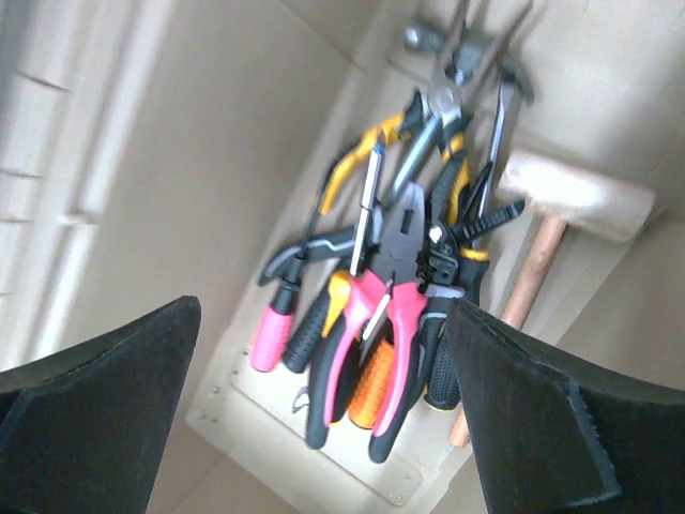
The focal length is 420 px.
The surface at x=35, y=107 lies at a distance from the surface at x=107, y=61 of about 27 millimetres.
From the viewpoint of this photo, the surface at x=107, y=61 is 127 millimetres away.
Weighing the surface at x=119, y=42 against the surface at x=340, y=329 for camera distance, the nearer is the surface at x=119, y=42.
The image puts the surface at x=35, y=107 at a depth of 128 millimetres.
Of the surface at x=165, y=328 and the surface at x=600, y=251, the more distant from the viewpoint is the surface at x=600, y=251.
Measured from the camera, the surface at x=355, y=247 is 243 millimetres away.
